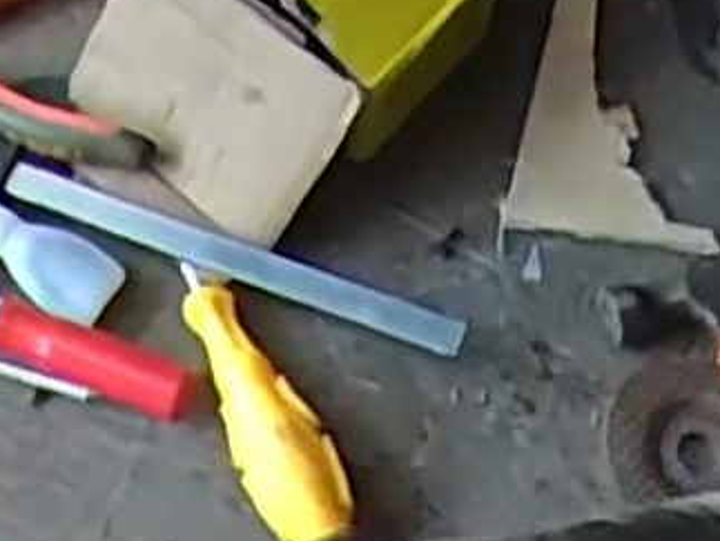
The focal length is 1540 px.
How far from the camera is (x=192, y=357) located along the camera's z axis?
0.56 metres

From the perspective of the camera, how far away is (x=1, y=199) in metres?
0.57

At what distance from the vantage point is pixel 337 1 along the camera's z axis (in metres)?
0.59

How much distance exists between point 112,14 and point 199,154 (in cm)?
6.7

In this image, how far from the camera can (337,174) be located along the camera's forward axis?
58.1 centimetres

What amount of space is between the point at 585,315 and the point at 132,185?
6.96 inches

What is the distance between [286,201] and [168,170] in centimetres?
4.9

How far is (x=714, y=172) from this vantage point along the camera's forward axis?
0.60 metres

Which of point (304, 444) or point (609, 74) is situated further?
point (609, 74)

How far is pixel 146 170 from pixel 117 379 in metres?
0.08

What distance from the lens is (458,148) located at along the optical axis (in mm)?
599

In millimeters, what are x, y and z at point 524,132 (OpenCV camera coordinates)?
(63, -53, 594)

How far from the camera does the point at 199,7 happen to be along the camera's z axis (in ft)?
1.85

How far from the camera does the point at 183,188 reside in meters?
0.58

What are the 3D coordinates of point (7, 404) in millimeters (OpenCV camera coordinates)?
(-130, 49, 561)

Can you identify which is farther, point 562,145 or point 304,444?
point 562,145

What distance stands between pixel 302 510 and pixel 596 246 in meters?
0.16

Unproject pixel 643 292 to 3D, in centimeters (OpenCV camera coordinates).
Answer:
(10.4, 0.8, 57.5)

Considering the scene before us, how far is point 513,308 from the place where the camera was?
0.59 metres

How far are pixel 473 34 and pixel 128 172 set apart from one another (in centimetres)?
14.0
